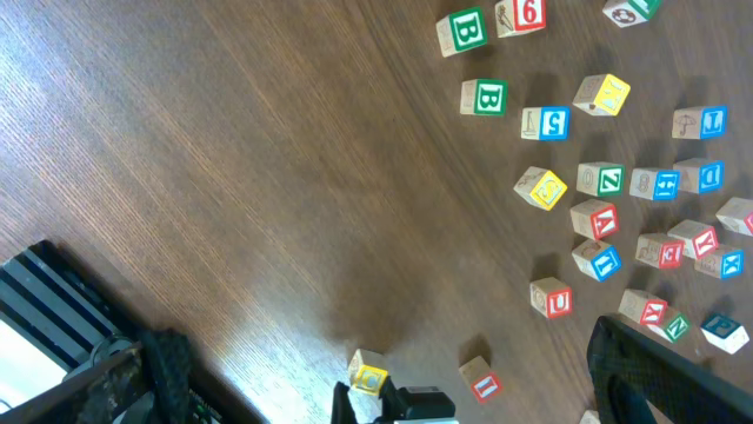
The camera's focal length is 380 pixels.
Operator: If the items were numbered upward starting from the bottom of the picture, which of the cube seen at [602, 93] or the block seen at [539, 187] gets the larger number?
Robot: The cube.
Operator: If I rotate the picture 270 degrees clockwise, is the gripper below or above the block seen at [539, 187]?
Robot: Below.
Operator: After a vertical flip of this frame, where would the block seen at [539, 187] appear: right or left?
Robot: Right.
